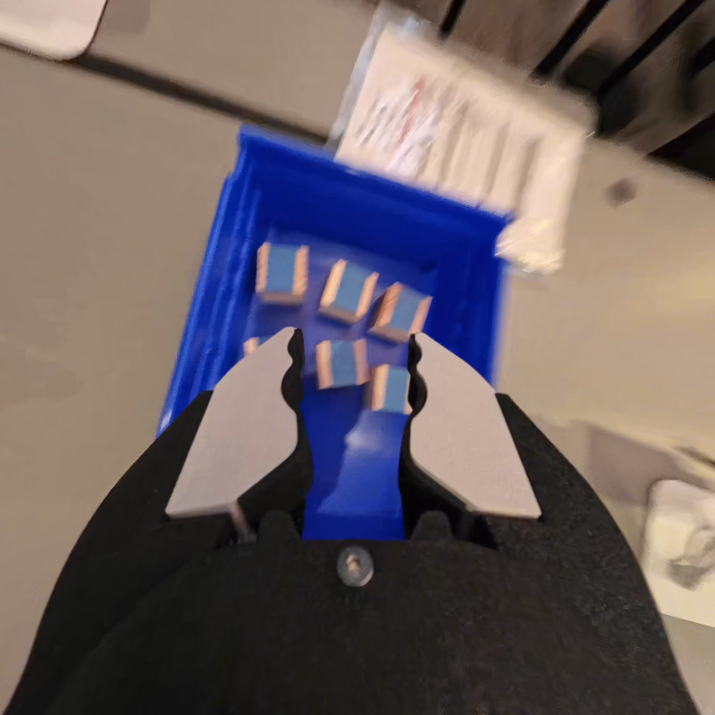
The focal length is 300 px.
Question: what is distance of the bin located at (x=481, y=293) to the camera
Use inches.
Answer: 9.9 in.

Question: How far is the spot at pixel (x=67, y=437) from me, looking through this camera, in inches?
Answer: 9.8 in.

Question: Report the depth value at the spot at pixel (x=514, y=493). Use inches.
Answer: 2.5 in.

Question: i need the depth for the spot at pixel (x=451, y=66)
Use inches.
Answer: 14.2 in.

